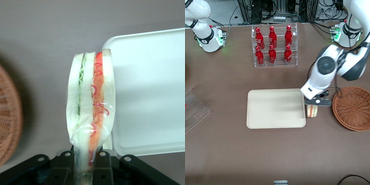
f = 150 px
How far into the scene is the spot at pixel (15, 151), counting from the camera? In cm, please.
around 36.8 cm
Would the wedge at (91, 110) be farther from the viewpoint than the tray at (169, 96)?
no
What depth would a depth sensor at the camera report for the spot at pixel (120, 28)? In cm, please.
around 30.2 cm
